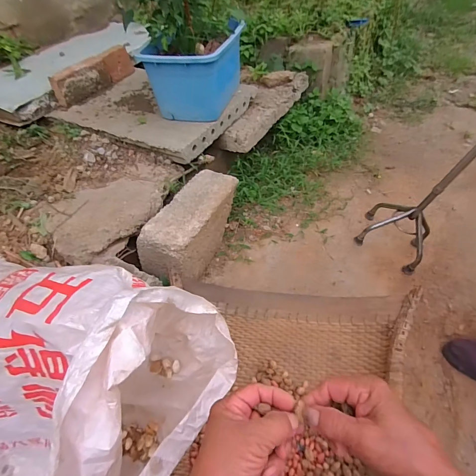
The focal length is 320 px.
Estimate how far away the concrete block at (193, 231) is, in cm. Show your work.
Endpoints: (197, 174), (167, 277)
Real span ≈ 33.0 cm
Span in the image = sqrt((197 - 167)^2 + (277 - 174)^2) = 107 px
Depth = focal length * real span / span in the image = 320 * 33.0 / 107 = 98.7 cm
